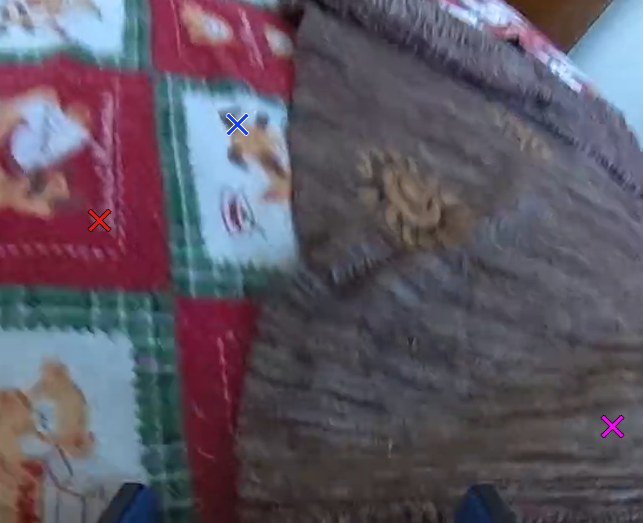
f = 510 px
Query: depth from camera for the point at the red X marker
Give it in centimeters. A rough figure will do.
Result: About 13 cm
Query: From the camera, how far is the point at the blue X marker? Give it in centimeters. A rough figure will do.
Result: About 18 cm
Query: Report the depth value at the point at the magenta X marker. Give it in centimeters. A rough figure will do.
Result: About 16 cm
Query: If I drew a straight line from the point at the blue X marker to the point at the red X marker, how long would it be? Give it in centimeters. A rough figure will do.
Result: About 7 cm
